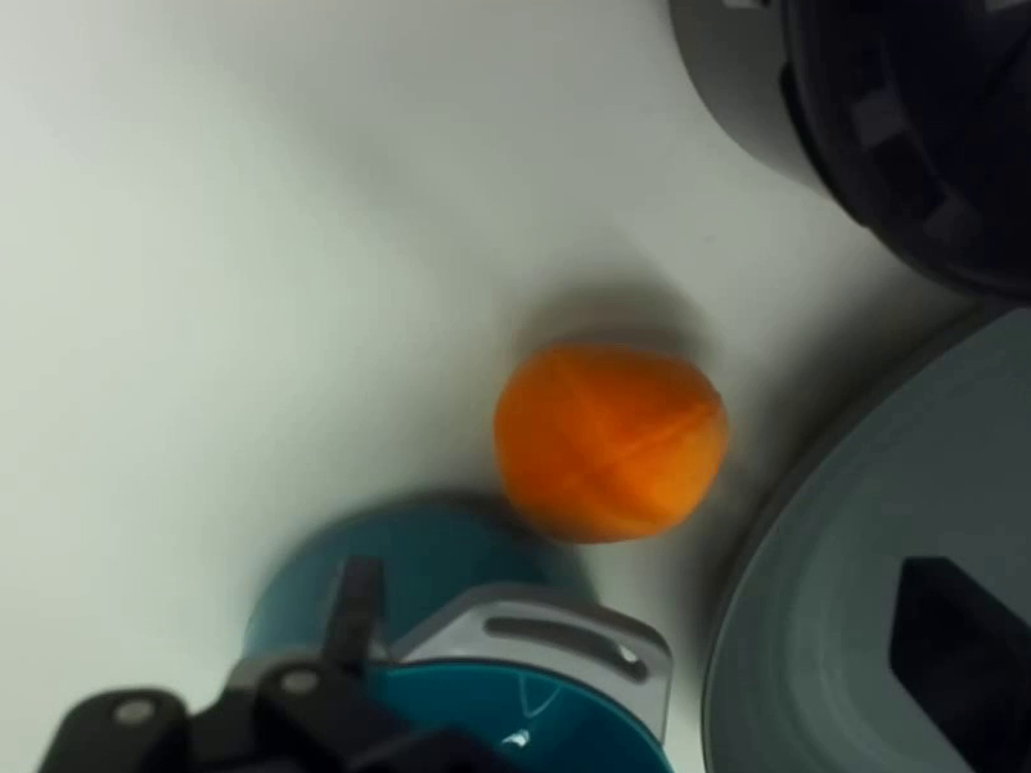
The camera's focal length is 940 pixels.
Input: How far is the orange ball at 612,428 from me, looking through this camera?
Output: From the lens, the orange ball at 612,428 is about 22.8 cm away.
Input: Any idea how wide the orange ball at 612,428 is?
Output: Measured across, the orange ball at 612,428 comes to 5.8 cm.
